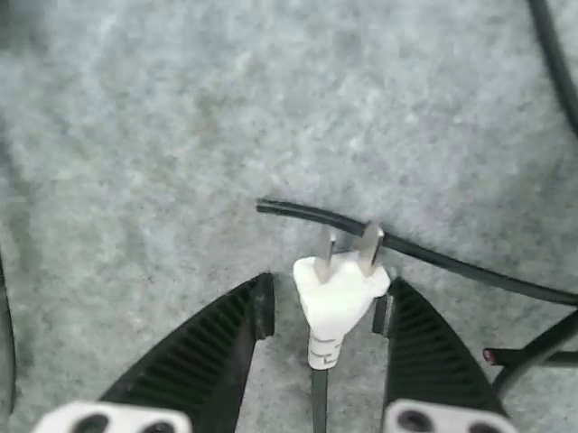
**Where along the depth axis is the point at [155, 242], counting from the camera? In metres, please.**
Looks like 0.116 metres.

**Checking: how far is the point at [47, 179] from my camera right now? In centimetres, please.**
The point at [47, 179] sits about 11.0 centimetres away.

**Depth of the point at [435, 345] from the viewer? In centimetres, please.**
Approximately 9.5 centimetres.

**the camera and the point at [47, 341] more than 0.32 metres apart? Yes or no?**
no

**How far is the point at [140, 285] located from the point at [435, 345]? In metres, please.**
Roughly 0.085 metres.

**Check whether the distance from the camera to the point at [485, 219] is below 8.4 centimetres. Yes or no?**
no

